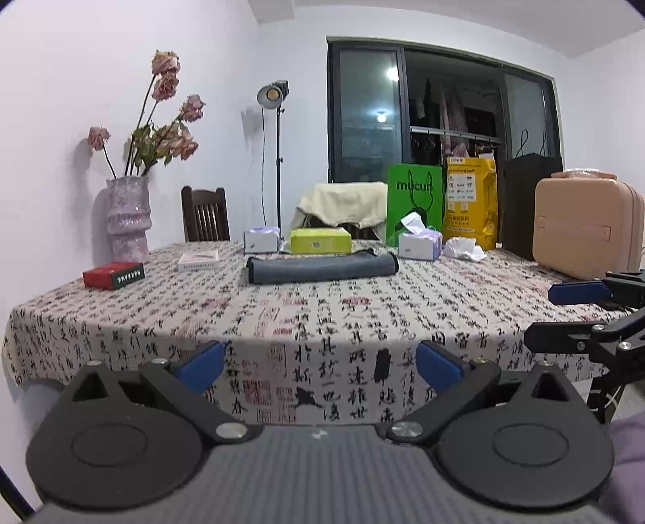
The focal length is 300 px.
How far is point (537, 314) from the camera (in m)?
0.357
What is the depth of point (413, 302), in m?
0.435
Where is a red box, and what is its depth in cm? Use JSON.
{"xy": [114, 275], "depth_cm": 48.3}
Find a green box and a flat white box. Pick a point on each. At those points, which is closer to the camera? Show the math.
Green box: at (321, 241), depth ≈ 82.2 cm
Flat white box: at (198, 260), depth ≈ 64.7 cm
Comparison: 64.7 < 82.2
Closer: flat white box
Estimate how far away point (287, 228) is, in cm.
219.9
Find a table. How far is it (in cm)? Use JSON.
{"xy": [363, 319], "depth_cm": 38.2}
